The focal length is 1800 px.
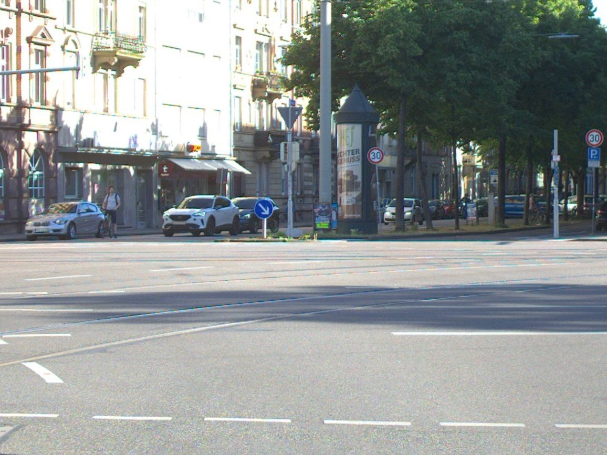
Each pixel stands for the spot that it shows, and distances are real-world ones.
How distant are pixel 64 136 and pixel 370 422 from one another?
6579 cm

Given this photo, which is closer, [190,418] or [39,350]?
[190,418]

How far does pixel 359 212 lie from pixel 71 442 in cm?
5541

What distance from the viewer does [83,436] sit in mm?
10049

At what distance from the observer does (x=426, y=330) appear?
17.5 meters

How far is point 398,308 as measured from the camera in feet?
65.1

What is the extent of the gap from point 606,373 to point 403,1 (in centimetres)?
5289

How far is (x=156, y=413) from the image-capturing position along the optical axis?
36.6 ft

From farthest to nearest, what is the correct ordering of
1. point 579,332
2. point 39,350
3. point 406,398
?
point 579,332 → point 39,350 → point 406,398

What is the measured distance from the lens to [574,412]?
38.1 ft

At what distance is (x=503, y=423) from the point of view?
1104 cm

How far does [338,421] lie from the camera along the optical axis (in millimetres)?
11159

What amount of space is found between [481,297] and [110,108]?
195ft

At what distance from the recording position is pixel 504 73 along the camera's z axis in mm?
69205

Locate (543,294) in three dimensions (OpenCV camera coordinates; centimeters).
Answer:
(301, 83, 2259)

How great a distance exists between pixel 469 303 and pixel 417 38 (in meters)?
45.9

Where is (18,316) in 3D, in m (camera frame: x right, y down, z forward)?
(-2.98, 0.92, 18.83)

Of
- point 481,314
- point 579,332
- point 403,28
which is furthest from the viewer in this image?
point 403,28

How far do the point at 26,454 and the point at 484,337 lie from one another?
316 inches

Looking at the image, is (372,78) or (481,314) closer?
(481,314)

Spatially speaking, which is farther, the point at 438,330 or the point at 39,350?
the point at 438,330

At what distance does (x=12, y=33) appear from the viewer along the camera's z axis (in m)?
71.8

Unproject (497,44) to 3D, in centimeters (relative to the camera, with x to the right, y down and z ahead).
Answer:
(748, -700, 6918)
